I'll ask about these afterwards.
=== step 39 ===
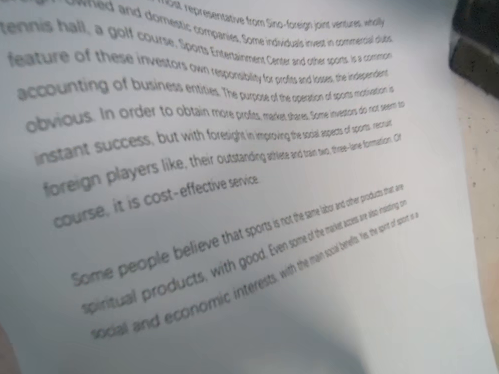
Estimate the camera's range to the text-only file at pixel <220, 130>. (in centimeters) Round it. 11cm
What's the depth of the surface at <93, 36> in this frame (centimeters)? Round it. 10cm
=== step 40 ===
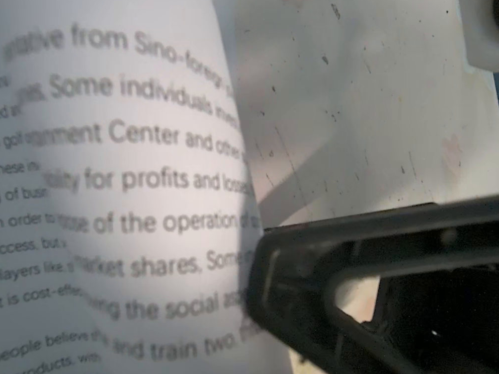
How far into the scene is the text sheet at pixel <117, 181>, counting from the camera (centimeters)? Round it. 6cm
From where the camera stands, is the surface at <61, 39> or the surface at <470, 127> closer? The surface at <61, 39>
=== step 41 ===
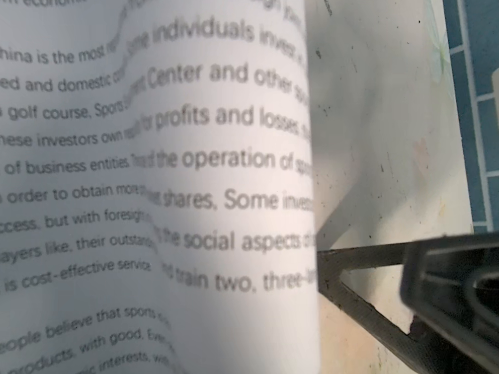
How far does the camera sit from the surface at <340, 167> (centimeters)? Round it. 20cm
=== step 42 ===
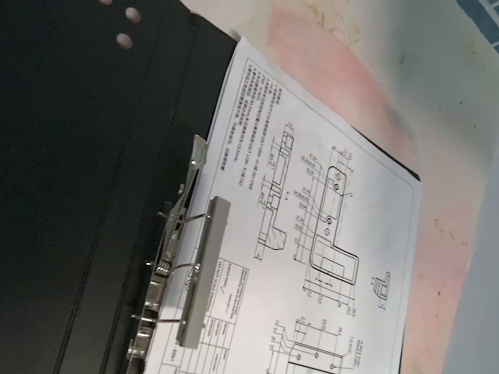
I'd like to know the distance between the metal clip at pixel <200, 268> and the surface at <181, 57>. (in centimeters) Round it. 11cm
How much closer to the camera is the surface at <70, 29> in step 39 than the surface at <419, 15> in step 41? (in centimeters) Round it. 24cm
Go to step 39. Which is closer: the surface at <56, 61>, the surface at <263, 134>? The surface at <56, 61>
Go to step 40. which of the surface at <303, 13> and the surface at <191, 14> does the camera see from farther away The surface at <303, 13>
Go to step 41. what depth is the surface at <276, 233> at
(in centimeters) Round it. 6cm
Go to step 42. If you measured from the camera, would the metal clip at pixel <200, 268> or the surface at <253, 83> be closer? The metal clip at pixel <200, 268>
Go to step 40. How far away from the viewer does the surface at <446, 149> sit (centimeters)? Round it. 29cm
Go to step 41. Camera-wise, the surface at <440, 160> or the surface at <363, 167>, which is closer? The surface at <363, 167>
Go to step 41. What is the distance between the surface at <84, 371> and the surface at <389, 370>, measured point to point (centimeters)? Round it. 21cm
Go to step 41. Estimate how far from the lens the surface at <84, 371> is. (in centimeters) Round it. 8cm
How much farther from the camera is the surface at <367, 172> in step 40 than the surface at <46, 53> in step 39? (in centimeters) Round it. 12cm
